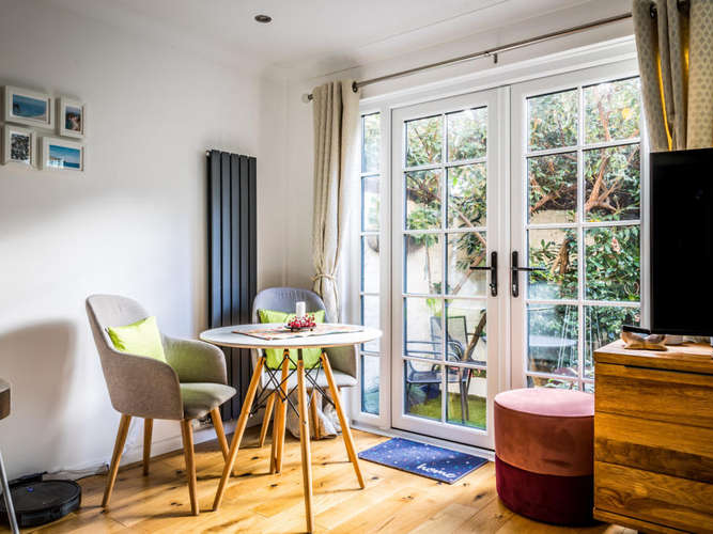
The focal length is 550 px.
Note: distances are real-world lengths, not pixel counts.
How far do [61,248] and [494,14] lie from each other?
2495 millimetres

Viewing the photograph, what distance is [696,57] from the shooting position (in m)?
2.26

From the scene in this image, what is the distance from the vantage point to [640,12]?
2.41 metres

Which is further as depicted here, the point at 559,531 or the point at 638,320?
the point at 638,320

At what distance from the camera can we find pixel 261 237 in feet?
12.3

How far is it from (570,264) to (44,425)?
272 cm

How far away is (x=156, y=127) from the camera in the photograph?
3.14 meters

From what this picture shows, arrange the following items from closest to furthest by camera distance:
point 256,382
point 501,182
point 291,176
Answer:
point 256,382 < point 501,182 < point 291,176

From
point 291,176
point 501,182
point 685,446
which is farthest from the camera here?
point 291,176

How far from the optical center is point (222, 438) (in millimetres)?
2725

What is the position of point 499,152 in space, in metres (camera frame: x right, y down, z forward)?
(0.79, -0.63, 3.03)

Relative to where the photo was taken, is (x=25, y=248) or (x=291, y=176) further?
(x=291, y=176)

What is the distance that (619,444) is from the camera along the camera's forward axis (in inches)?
81.3

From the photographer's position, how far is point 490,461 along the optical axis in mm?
2966

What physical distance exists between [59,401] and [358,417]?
176 cm

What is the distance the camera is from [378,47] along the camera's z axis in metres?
3.36

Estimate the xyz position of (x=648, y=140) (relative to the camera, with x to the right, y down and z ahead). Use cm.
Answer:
(133, -58, 252)

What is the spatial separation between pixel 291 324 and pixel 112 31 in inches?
72.5

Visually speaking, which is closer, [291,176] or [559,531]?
[559,531]

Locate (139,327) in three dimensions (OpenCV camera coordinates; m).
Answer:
(-1.05, 0.29, 2.68)

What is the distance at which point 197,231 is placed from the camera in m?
3.34

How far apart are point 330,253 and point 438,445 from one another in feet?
4.37

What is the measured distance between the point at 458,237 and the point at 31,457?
8.06ft
